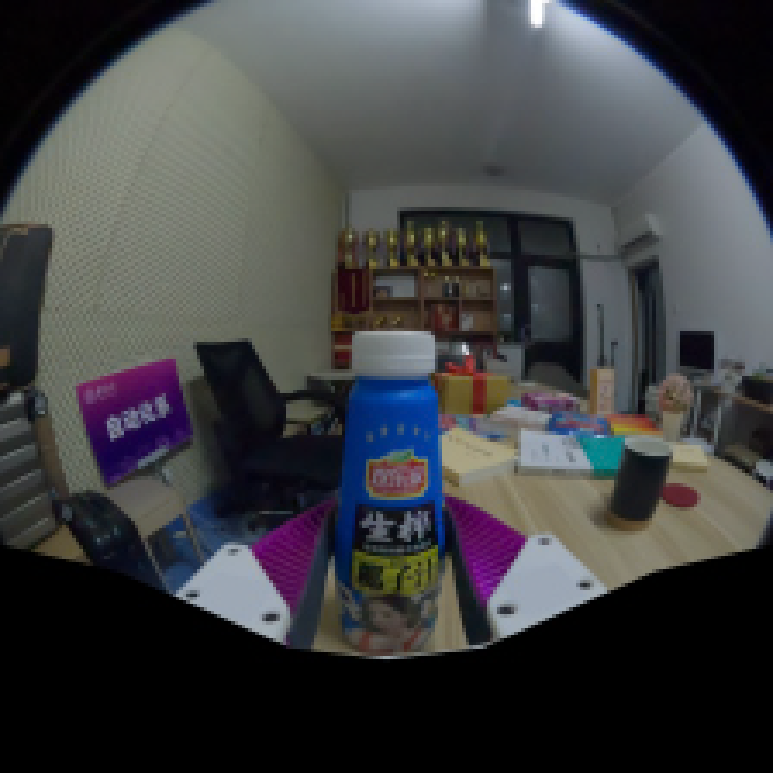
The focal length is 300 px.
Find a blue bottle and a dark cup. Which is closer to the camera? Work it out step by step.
Blue bottle: at (391, 540), depth: about 10.4 cm
Dark cup: at (636, 460), depth: about 24.3 cm
Depths: 10.4 < 24.3
Closer to the camera: blue bottle
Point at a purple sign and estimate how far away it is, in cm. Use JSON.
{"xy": [132, 415], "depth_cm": 87.7}
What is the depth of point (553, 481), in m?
0.42
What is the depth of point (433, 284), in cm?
325.4
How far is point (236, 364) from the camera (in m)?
1.36
